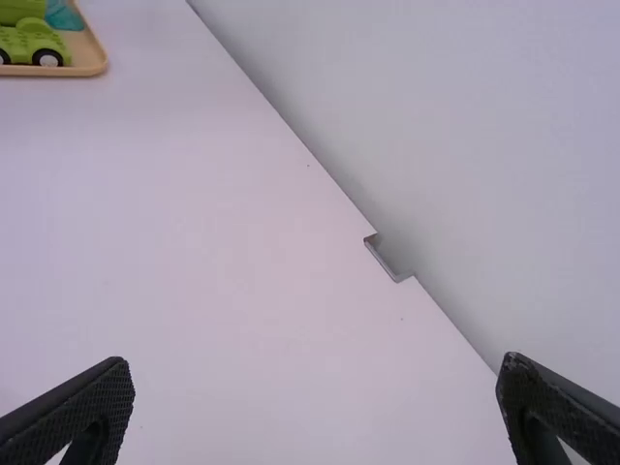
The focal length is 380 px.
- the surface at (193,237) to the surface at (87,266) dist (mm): 91
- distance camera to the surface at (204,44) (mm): 600
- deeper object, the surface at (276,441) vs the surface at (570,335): surface at (570,335)
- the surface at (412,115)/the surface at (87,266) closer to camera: surface at (87,266)
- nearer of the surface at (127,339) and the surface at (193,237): surface at (127,339)
